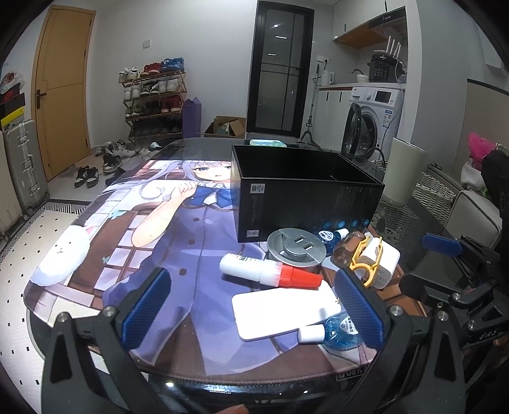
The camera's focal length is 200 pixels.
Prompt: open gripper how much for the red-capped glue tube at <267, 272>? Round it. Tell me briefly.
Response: It's about 2 centimeters across.

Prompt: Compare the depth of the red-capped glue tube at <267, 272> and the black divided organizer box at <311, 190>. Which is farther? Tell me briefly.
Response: The black divided organizer box, I'd say.

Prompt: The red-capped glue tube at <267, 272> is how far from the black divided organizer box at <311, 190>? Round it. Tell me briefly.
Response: Looks like 9 centimeters.

